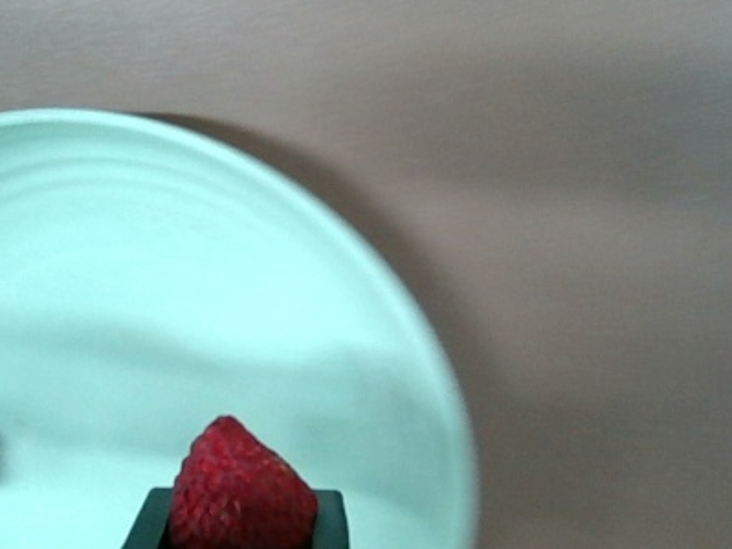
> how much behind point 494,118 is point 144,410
Roughly 27 mm
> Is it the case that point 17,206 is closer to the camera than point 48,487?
Yes
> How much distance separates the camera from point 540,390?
Roughly 196 mm
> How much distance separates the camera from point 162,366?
Roughly 199 mm
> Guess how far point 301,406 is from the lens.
Roughly 199 mm
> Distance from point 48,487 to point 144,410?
Roughly 46 mm
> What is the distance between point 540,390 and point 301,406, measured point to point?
Roughly 65 mm
